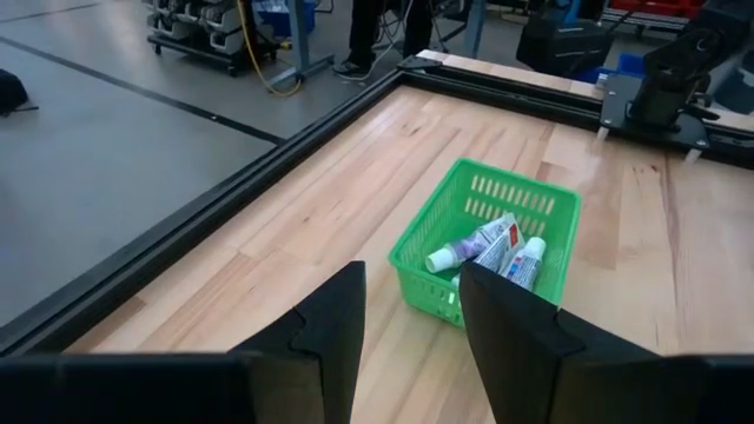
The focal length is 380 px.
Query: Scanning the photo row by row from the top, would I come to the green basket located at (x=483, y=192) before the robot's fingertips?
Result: yes
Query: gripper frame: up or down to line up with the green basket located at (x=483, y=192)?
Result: down
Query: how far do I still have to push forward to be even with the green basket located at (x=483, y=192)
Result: ~254 millimeters
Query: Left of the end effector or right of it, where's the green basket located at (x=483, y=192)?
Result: right
